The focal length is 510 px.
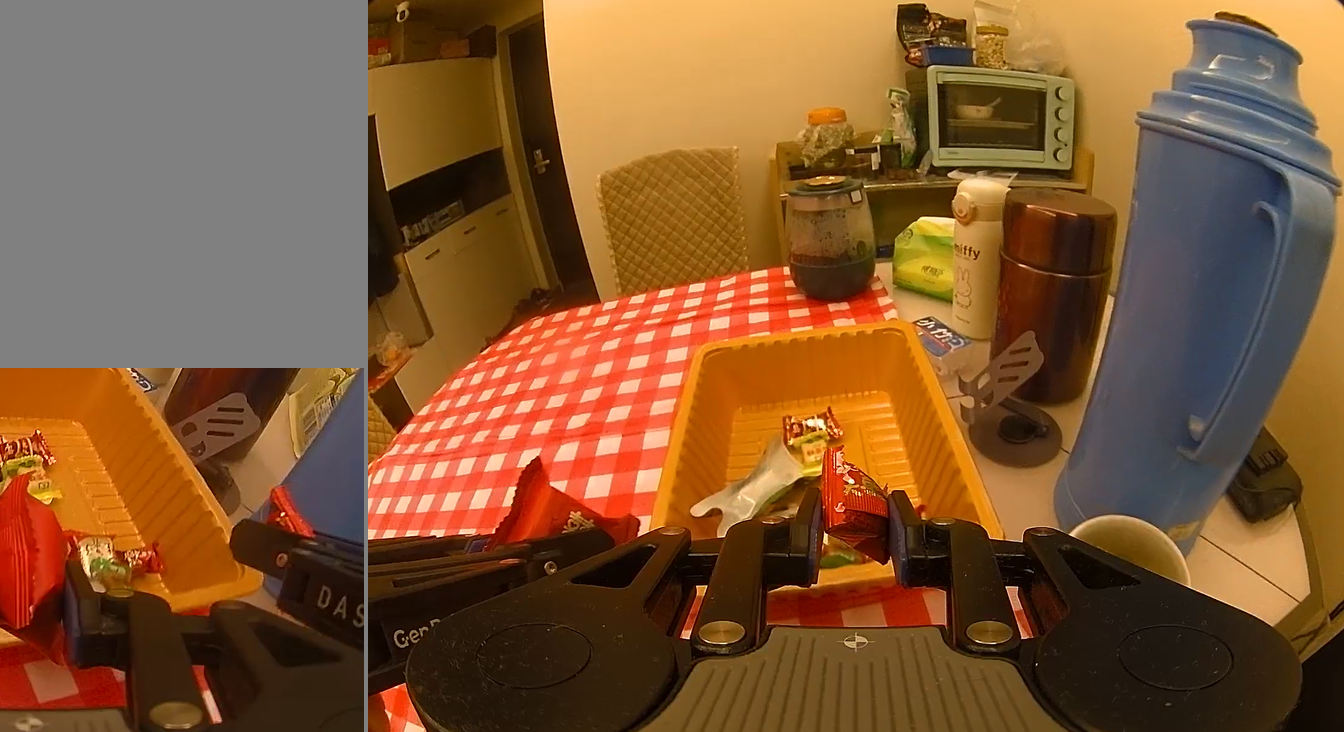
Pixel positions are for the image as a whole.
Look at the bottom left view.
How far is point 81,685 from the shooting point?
30.6 centimetres

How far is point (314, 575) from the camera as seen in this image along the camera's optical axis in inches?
5.73

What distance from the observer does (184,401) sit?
0.528 metres

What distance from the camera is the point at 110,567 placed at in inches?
13.07

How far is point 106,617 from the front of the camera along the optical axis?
4.15 inches

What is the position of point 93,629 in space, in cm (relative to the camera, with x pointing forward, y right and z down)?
(10.1, -1.7, 1.6)

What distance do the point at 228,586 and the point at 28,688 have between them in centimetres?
13.8

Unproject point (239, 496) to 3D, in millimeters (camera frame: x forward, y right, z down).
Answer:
(517, 59, -52)

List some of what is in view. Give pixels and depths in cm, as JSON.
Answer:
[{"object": "orange tray", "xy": [184, 465], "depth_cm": 39.1}, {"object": "red snack packet", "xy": [24, 560], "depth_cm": 12.4}]

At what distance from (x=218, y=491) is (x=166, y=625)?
41.8 cm

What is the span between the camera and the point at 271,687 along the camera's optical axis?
0.075 meters

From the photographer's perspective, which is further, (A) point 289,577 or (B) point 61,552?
(A) point 289,577

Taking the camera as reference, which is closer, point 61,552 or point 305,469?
point 61,552

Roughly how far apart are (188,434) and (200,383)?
2.99 inches

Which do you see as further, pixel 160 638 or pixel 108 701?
pixel 108 701

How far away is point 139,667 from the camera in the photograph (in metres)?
0.080

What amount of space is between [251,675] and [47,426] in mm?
408

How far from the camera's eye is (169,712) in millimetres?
69
